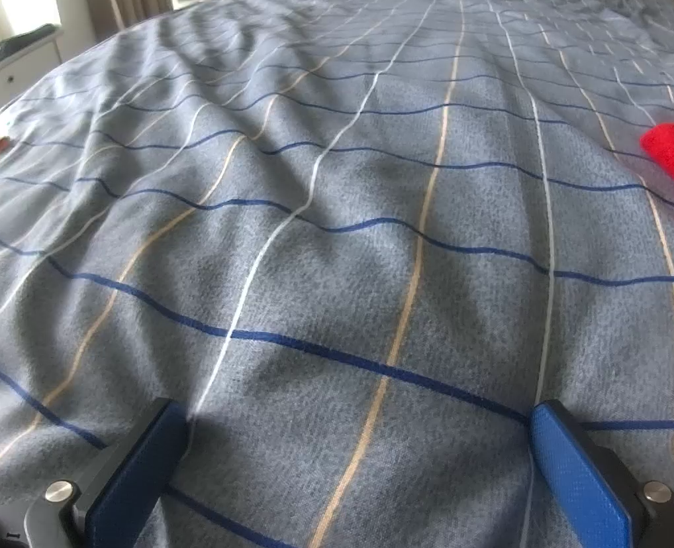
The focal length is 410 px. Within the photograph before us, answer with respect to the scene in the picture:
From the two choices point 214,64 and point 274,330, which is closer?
point 274,330

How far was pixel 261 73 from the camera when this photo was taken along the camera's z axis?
253 millimetres

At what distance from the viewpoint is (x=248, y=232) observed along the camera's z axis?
13.7 centimetres

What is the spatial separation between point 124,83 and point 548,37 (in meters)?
0.440

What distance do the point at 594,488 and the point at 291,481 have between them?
0.203 feet

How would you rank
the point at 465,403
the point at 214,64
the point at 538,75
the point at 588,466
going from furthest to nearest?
the point at 214,64 → the point at 538,75 → the point at 465,403 → the point at 588,466

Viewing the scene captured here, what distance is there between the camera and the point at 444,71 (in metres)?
0.241

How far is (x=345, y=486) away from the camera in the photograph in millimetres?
75

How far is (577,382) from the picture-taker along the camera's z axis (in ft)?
0.298

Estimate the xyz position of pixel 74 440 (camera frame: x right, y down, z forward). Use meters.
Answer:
(-0.070, 0.043, 0.086)

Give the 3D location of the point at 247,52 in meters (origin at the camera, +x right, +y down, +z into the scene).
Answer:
(-0.084, -0.204, 0.333)

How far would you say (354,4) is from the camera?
1.764ft

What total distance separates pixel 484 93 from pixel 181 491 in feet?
0.762

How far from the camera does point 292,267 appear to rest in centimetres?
12.3

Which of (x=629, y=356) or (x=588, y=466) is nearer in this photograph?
(x=588, y=466)

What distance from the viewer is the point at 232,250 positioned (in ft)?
0.432

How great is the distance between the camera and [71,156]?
0.222 meters

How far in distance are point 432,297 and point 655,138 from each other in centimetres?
17.8

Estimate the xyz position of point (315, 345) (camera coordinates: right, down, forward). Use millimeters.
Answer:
(-5, 18, 102)

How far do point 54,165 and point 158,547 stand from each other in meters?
0.247

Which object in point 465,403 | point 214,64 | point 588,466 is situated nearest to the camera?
point 588,466

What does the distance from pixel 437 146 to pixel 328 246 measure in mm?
79
